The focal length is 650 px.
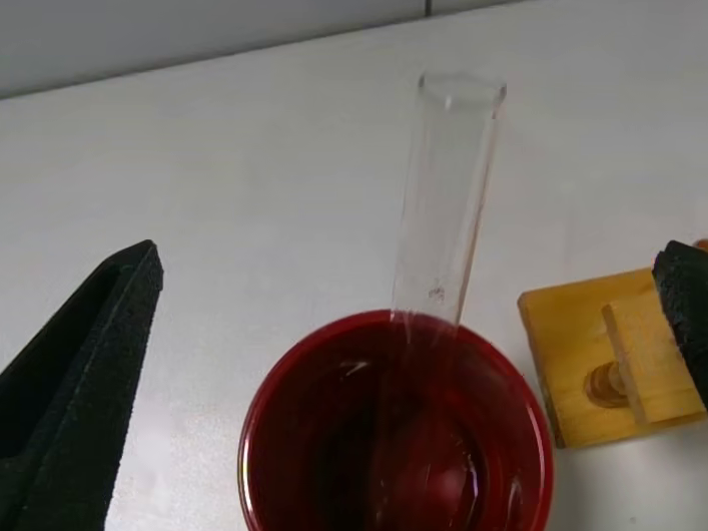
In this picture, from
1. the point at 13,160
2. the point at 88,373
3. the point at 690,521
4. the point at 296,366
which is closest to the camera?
the point at 88,373

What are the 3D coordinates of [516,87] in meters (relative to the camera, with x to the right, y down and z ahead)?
(0.078, -0.085, 0.310)

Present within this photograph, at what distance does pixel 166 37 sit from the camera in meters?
0.311

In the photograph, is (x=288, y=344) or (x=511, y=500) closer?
(x=511, y=500)

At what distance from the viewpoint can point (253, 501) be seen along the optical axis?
165 mm

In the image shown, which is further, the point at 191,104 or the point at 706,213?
the point at 191,104

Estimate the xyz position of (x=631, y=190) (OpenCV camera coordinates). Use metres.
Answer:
(0.123, -0.033, 0.286)

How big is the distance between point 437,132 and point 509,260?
70 millimetres

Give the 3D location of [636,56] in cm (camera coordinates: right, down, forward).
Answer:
(13.6, -10.0, 31.1)

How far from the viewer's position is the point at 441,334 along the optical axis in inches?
7.11

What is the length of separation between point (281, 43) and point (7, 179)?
0.150 m

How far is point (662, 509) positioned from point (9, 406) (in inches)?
9.30

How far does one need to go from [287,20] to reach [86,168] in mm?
120

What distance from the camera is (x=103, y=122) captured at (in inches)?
12.60

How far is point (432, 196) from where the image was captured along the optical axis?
0.954 ft

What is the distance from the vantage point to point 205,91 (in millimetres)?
322

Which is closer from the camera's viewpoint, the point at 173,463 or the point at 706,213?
the point at 173,463

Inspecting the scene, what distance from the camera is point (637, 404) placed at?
17.2 cm

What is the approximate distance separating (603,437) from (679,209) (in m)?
0.110

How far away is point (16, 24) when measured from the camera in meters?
0.289

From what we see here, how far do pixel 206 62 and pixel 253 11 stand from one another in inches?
1.55

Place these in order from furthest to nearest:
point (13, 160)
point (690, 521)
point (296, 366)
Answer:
point (13, 160) > point (690, 521) > point (296, 366)

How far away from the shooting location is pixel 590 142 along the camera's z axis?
0.297m
